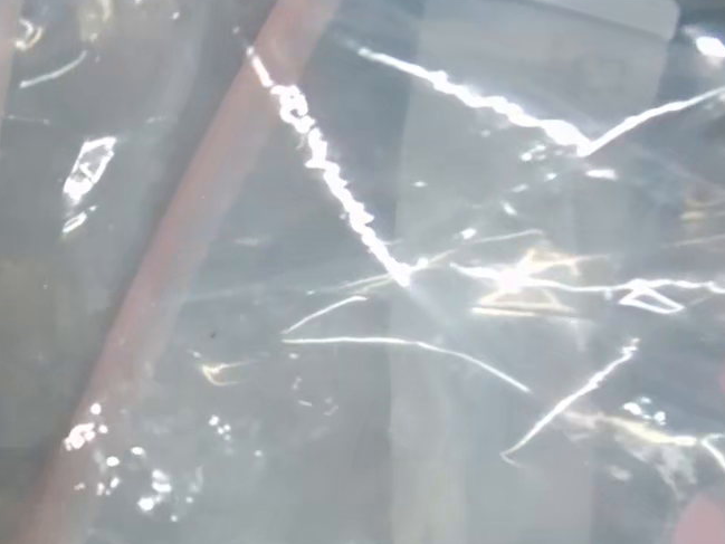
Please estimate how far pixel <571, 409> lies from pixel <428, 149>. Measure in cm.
7.2
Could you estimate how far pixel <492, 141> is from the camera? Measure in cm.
22.9
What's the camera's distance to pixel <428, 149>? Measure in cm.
21.4
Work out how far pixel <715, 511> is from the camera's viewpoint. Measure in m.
0.250
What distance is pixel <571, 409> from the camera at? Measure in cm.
22.4
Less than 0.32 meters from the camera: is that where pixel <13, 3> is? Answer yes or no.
Yes.
